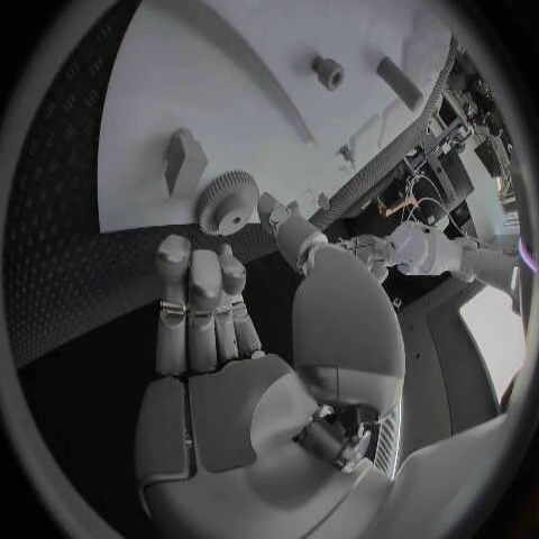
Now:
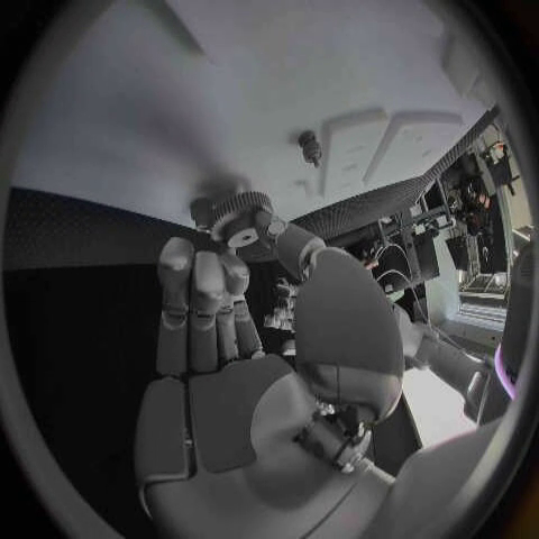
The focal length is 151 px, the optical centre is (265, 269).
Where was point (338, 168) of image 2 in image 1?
[361, 151]
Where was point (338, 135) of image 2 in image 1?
[359, 140]
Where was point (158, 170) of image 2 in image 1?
[279, 192]
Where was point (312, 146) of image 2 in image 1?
[348, 153]
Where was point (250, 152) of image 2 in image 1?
[319, 167]
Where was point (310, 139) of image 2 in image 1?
[346, 149]
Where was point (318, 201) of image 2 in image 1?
[352, 172]
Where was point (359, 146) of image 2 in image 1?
[370, 136]
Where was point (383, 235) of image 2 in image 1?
[412, 169]
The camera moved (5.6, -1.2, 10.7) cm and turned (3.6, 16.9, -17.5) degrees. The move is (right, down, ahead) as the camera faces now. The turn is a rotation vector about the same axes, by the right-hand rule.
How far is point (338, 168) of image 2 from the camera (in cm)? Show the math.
In image 1: (361, 151)
Lens distortion: too large to triangulate
Depth ≈ 13.1 cm
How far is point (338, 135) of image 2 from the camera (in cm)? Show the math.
In image 1: (359, 140)
Lens distortion: too large to triangulate
Depth ≈ 8.6 cm
